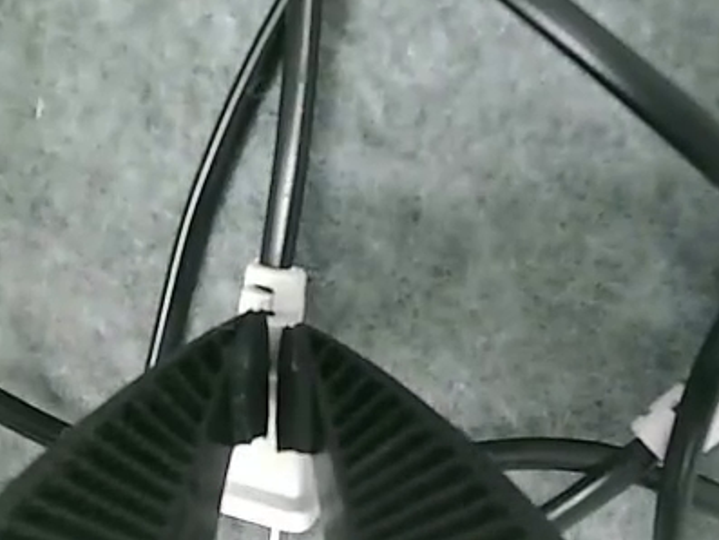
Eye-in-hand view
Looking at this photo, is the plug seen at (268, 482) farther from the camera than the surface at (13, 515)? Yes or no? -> yes
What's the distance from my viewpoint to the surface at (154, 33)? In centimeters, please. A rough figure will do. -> 12 centimeters
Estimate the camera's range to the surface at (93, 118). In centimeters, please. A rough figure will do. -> 12 centimeters
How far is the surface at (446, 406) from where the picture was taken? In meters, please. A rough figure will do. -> 0.14 meters
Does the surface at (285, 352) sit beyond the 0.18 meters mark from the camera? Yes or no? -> no
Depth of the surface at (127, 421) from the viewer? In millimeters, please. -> 100 millimeters
